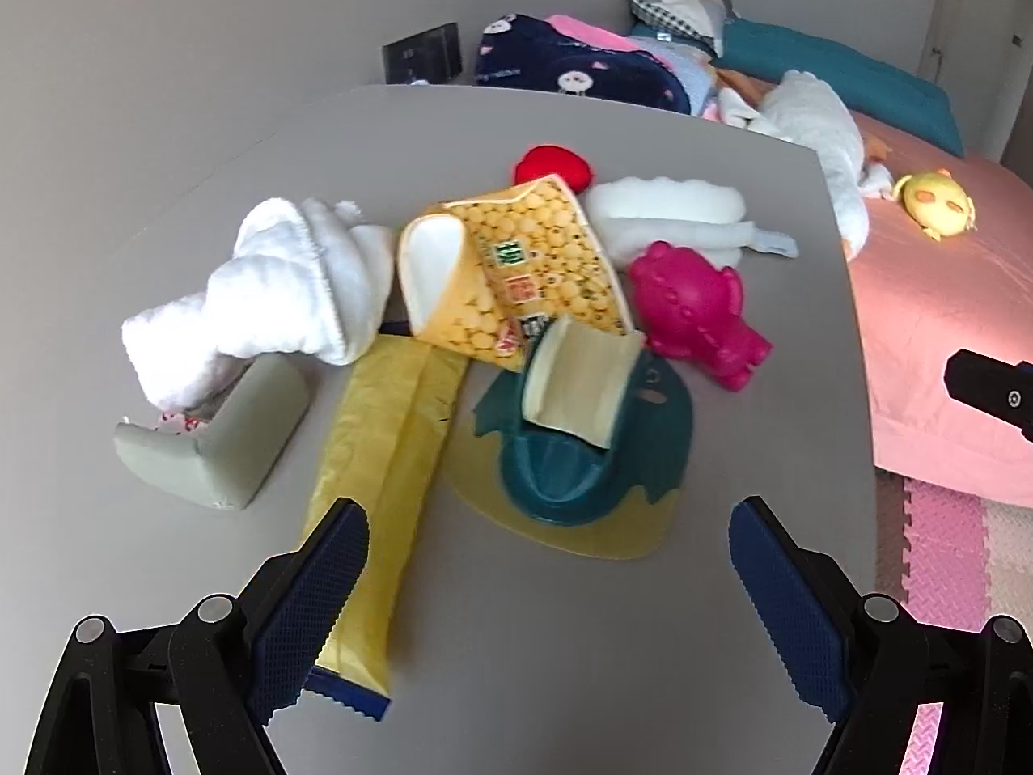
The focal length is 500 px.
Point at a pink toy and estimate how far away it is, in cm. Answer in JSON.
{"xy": [692, 314], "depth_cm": 18.1}
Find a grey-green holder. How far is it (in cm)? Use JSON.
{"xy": [226, 451], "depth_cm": 13.8}
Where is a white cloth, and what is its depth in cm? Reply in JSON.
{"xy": [283, 290], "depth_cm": 14.7}
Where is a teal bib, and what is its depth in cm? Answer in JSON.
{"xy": [590, 451], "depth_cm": 15.2}
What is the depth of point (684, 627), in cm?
13.6
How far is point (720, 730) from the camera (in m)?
0.11
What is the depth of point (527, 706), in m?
0.12
